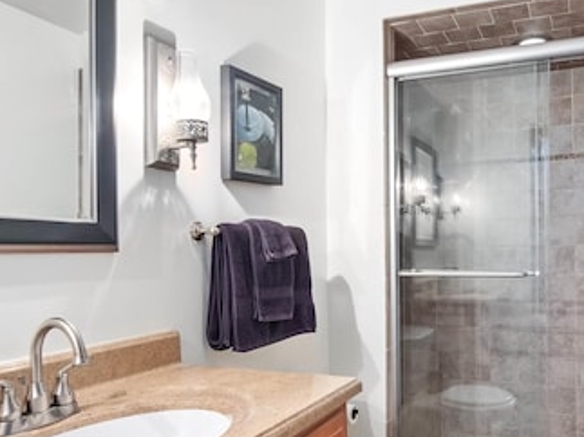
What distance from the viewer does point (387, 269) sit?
2146 millimetres

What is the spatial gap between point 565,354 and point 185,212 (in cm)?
199

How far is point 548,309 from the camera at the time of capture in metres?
2.35

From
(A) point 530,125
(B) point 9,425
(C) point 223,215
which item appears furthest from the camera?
(A) point 530,125

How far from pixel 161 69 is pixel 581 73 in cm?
204

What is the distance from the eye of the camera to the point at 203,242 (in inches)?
63.5

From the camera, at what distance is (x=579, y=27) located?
2119mm

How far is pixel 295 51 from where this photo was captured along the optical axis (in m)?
2.13

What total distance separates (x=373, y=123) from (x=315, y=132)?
25 cm

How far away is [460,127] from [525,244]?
0.60 metres

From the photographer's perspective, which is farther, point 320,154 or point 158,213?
point 320,154

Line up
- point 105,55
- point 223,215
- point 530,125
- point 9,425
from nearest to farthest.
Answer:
point 9,425 < point 105,55 < point 223,215 < point 530,125

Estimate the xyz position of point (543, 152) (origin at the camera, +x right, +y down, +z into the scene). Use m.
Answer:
(1.11, -0.30, 2.12)

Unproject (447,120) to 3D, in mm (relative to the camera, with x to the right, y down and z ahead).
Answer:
(711, -443, 2262)

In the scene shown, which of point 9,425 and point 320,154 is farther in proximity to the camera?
point 320,154

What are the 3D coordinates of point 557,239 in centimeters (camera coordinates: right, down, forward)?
(136, 10, 240)

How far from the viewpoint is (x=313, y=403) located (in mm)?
1022

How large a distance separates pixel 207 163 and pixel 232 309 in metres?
0.45

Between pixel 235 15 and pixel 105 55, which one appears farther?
pixel 235 15

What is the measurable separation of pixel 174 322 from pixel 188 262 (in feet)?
0.57

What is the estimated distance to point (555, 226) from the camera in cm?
241

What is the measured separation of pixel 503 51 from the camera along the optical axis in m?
2.01

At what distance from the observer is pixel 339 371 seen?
7.19 feet
